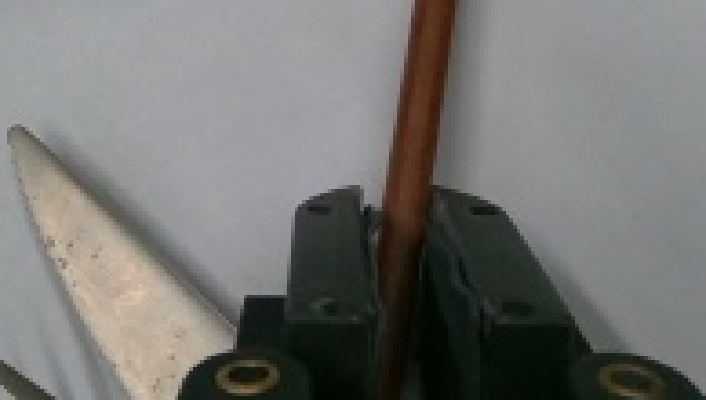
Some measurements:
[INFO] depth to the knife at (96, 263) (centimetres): 11.6
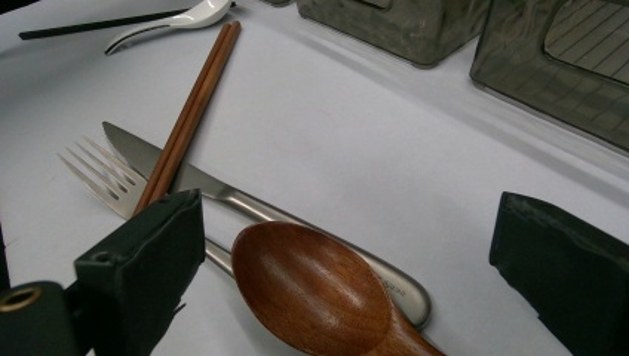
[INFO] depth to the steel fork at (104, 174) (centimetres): 20.0
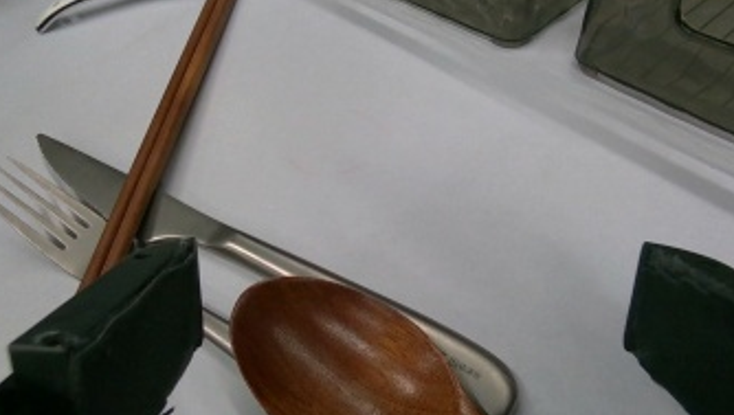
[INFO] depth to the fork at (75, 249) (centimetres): 17.9
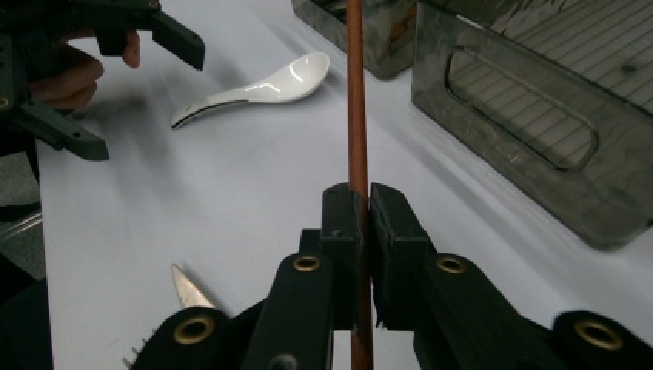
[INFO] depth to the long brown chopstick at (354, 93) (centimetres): 11.8
